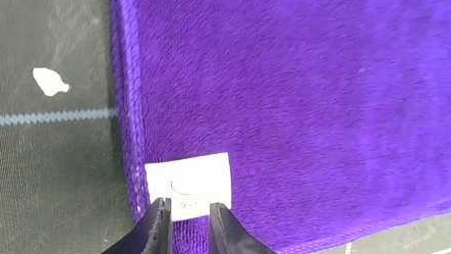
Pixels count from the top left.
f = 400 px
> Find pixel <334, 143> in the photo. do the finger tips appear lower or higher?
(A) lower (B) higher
A
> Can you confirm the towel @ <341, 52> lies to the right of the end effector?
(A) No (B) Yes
B
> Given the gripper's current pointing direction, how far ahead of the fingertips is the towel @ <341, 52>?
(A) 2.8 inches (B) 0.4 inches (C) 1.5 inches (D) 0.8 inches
A
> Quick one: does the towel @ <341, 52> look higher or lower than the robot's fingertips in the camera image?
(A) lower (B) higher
B
